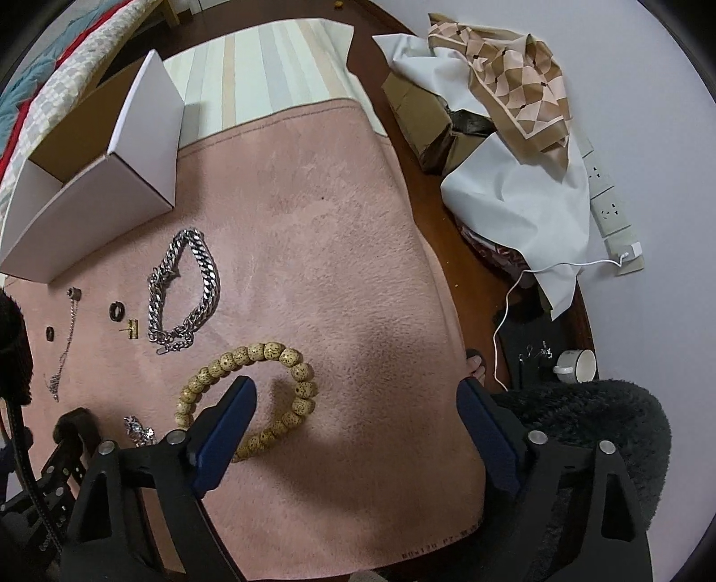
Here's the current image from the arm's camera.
Query: Relative to pixel <419, 529>, how far back does pixel <589, 304> sit in m? Return JSON.
Result: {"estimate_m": 0.394}
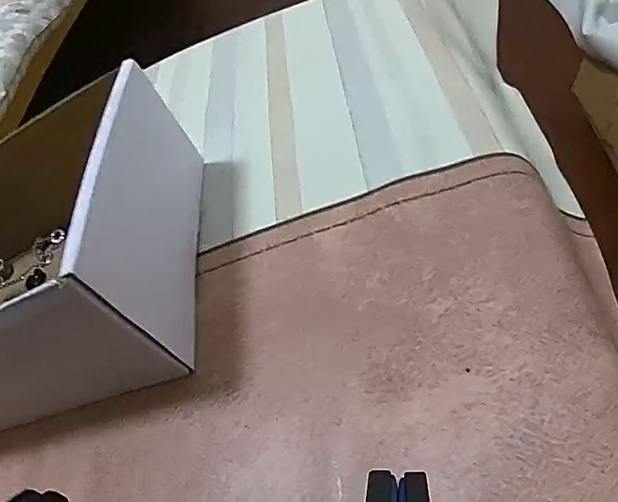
Query: Relative to pixel <354, 382>, how far back does pixel <46, 422> sit in m? Return JSON.
Result: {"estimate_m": 0.044}
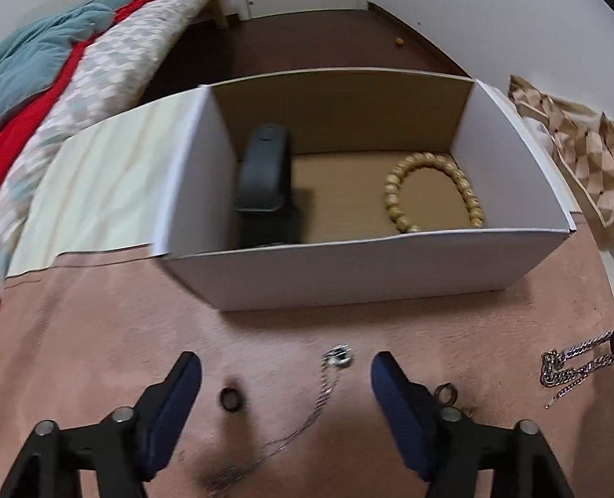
Query: Relative to pixel <403, 302>, how far back does pixel <357, 153> sit in m? Return JSON.
Result: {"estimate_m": 0.053}
